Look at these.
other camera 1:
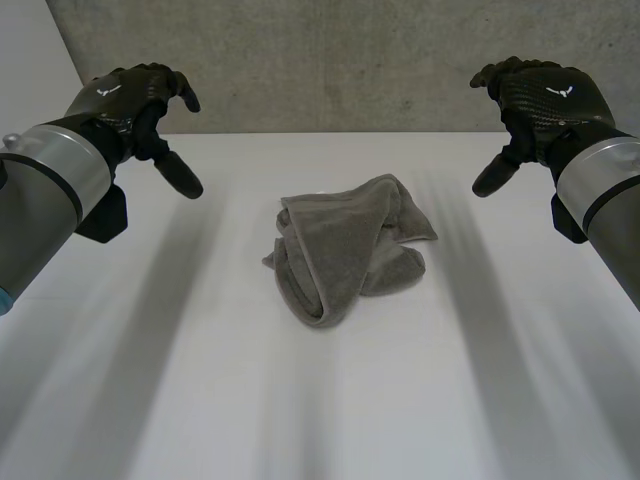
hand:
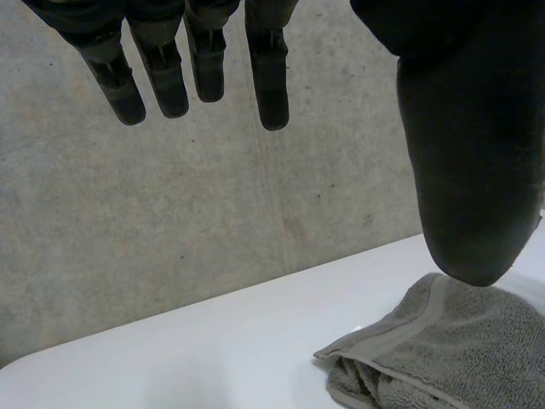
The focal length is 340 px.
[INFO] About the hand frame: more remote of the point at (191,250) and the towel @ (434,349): the point at (191,250)
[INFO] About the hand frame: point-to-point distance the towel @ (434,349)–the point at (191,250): 468 millimetres
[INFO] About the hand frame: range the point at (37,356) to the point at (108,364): 170 millimetres
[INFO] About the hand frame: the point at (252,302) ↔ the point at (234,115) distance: 364 millimetres
